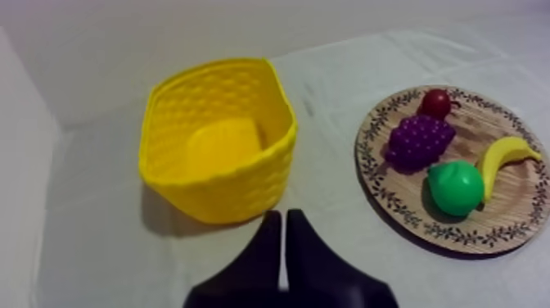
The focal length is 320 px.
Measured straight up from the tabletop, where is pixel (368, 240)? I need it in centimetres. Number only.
0.0
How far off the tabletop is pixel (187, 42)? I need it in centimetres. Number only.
9.1
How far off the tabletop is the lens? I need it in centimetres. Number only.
35.2
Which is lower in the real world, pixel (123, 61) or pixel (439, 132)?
pixel (439, 132)
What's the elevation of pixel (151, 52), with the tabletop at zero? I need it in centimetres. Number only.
9.6
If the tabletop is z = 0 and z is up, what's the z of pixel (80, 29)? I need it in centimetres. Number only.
20.4
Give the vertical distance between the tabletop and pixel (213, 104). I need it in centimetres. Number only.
4.0
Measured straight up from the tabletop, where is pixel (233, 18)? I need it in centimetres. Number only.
11.1
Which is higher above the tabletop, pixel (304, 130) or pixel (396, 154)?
pixel (396, 154)
